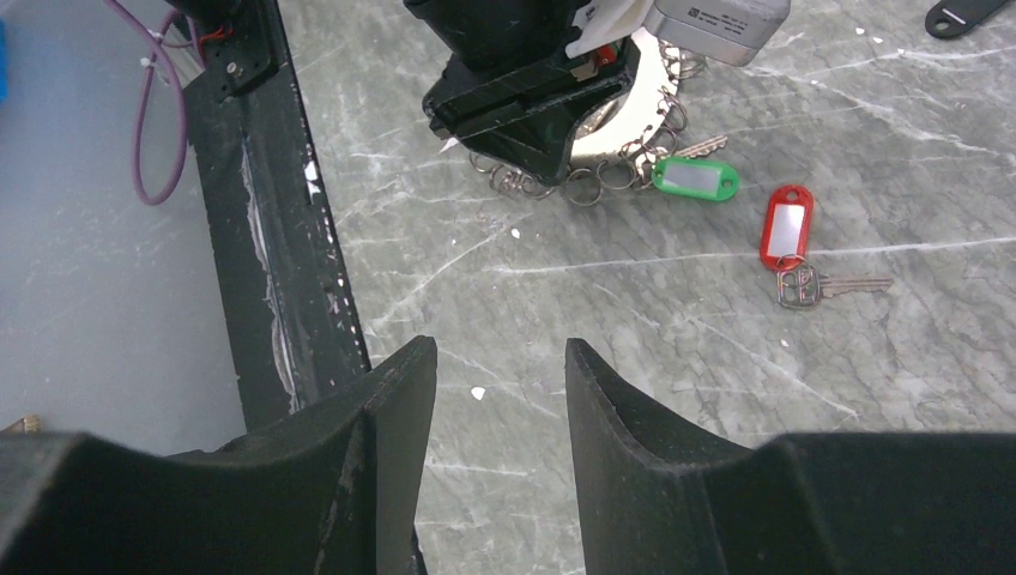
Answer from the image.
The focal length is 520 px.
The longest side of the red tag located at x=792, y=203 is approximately 4.9 centimetres.
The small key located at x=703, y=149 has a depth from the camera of 30.8 centimetres.
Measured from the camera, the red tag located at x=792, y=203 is 28.3 centimetres away.
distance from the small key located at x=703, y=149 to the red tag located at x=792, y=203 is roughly 5.9 centimetres
